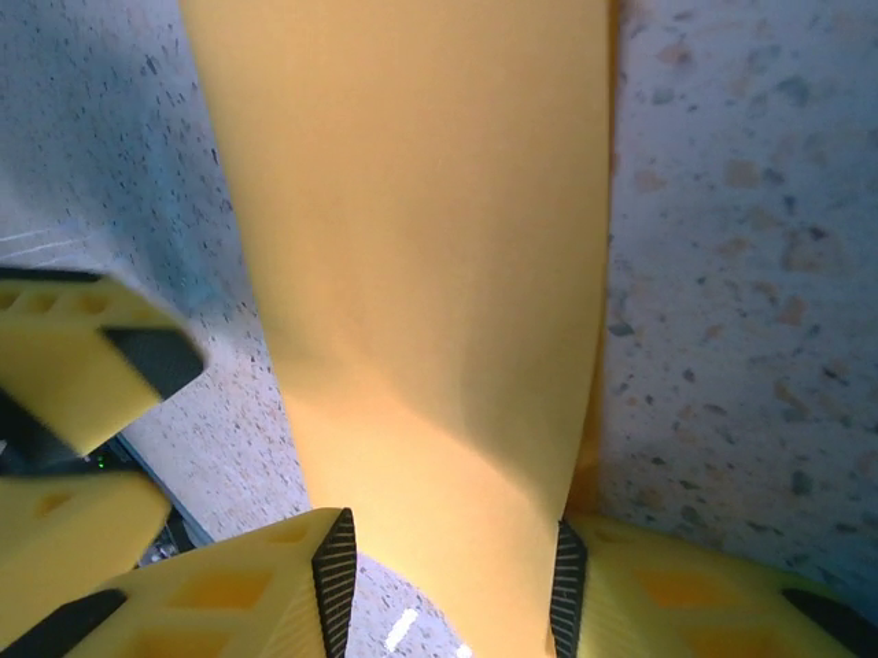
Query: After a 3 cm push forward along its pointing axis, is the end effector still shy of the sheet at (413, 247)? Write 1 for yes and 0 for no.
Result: 0
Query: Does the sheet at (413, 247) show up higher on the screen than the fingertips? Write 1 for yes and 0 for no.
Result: 1
